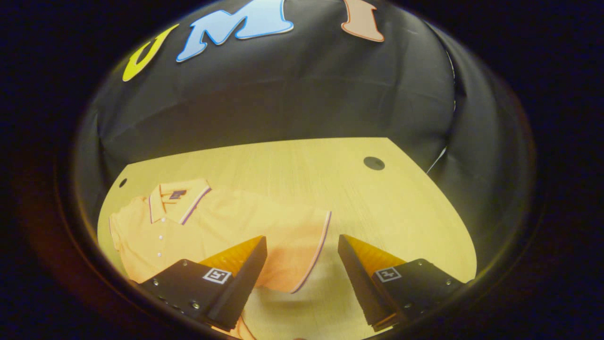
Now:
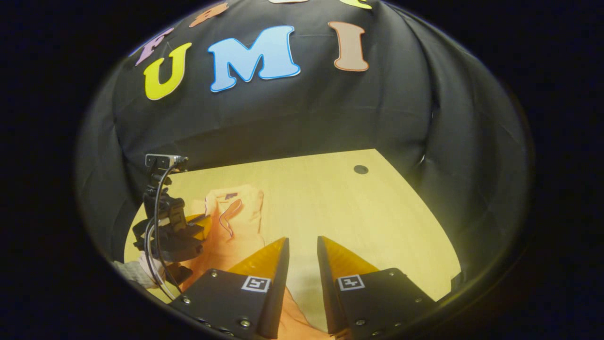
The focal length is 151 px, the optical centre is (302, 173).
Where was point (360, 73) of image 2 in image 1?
[373, 43]
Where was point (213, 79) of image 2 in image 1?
[183, 49]
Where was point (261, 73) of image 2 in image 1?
[239, 33]
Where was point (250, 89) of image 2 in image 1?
[221, 52]
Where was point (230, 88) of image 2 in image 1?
[197, 54]
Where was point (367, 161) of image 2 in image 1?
[381, 154]
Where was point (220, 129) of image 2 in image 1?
[181, 106]
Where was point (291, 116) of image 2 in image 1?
[273, 83]
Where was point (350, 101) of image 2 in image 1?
[359, 70]
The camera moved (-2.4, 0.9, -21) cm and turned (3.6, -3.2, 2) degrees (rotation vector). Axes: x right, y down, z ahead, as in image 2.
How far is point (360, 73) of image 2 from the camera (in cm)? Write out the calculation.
Match in image 1: (373, 43)
Lens distortion: too large to triangulate
Depth by eye ≈ 46.8 cm
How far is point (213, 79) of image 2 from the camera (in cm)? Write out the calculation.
Match in image 1: (183, 49)
Lens distortion: too large to triangulate
Depth by eye ≈ 43.8 cm
